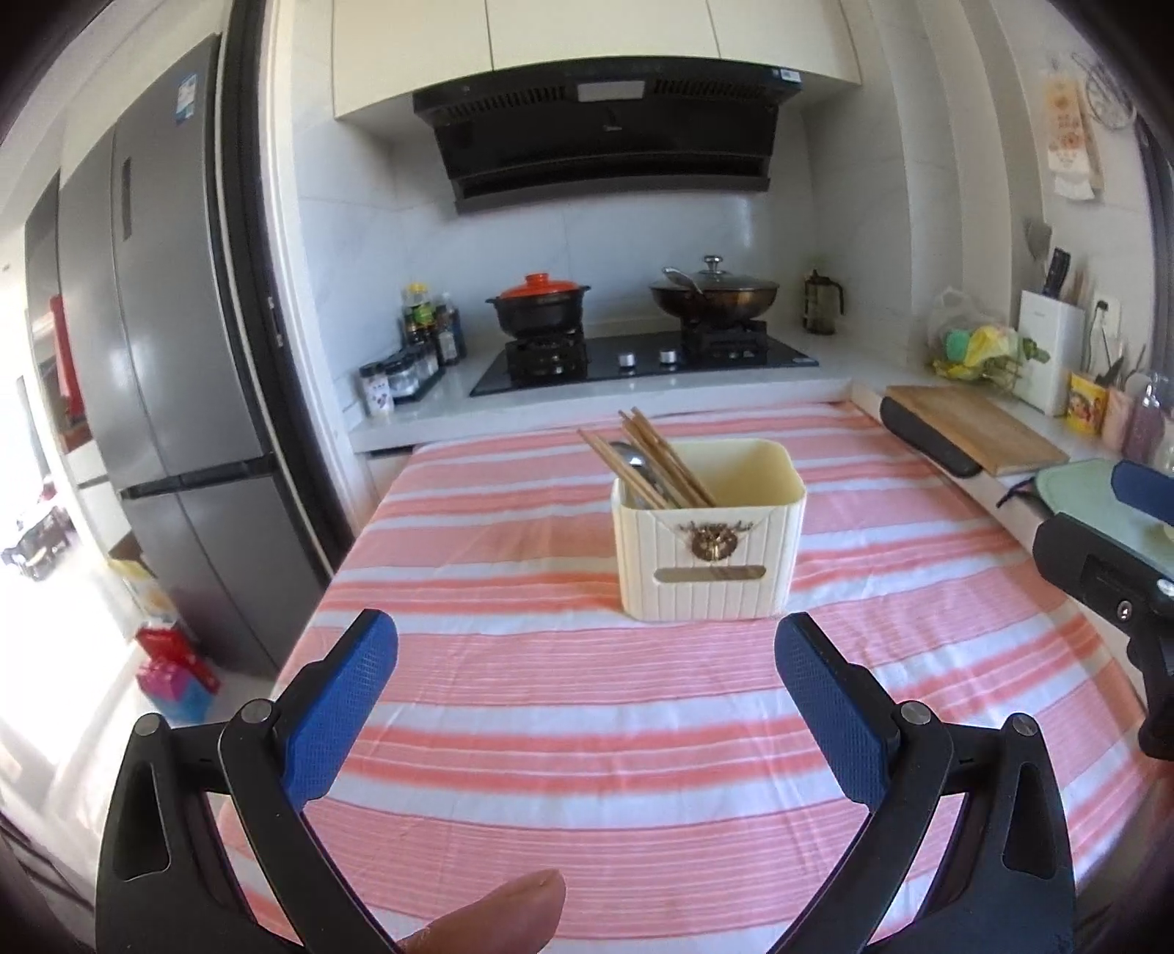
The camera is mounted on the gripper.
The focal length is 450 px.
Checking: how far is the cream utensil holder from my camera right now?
35.6 cm.
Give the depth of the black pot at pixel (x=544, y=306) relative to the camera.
95.2 cm.
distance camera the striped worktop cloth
31.6 cm.
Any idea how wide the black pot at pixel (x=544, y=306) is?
20.0 cm.
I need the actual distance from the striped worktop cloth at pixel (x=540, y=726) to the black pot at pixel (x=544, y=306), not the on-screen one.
86.7 cm.
